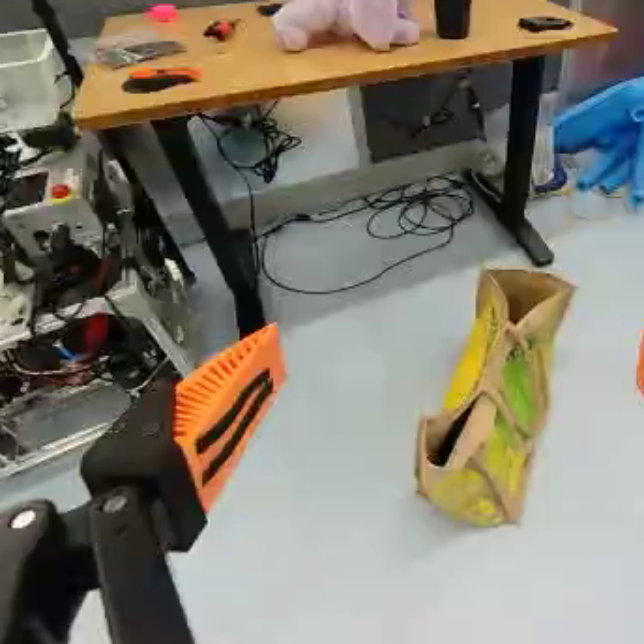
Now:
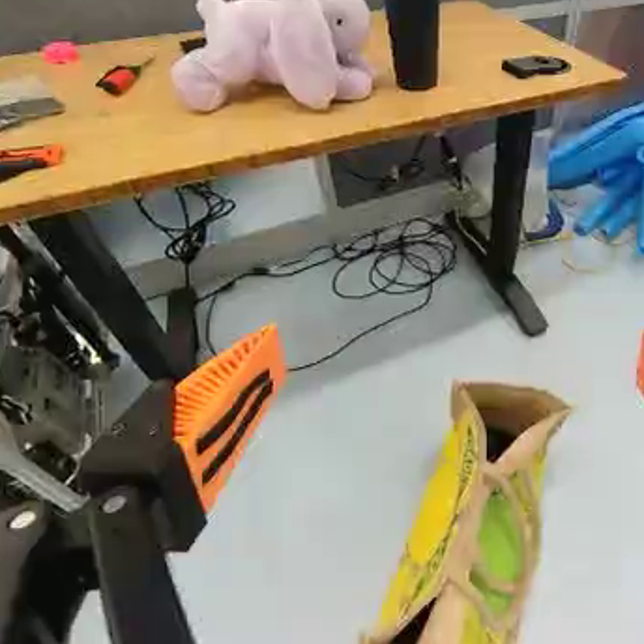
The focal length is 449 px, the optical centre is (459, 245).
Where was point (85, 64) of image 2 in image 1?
[187, 21]
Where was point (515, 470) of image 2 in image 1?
[532, 335]
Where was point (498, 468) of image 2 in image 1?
[519, 329]
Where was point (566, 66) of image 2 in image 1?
[569, 24]
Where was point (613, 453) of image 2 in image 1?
[608, 351]
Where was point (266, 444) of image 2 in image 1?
[321, 343]
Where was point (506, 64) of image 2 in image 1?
[522, 21]
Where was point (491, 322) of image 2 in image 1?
[505, 256]
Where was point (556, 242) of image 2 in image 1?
[561, 195]
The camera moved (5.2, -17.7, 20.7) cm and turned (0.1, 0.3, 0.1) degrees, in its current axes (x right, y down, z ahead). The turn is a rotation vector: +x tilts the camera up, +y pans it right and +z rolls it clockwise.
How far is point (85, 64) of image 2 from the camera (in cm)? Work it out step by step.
In image 1: (187, 21)
Lens distortion: small
Corrected for the turn = (187, 21) rotated by (-0.1, -0.3, -0.1) degrees = (184, 22)
Parallax in x = 184 - 85 = 99 px
Pixels from centre = 184 - 459 = -275 px
Depth = (focal length × move right - pixels from centre × move ahead) / parallax = (449 × 5.2 - (-275) × 20.7) / 99 = (2334.8 - (-5692.5)) / 99 = 8027.3 / 99 = 81.1 cm
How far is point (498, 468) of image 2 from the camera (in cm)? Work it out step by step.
In image 1: (519, 329)
Lens distortion: small
Corrected for the turn = (519, 329) rotated by (-0.1, -0.3, -0.1) degrees = (517, 330)
Parallax in y = 330 - 468 = -138 px
Pixels from centre = 330 - 245 = 85 px
Depth = (focal length × move down - pixels from centre × move ahead) / parallax = (449 × (-17.7) - 85 × 20.7) / (-138) = (-7947.3 - 1759.5) / (-138) = -9706.8 / (-138) = 70.3 cm
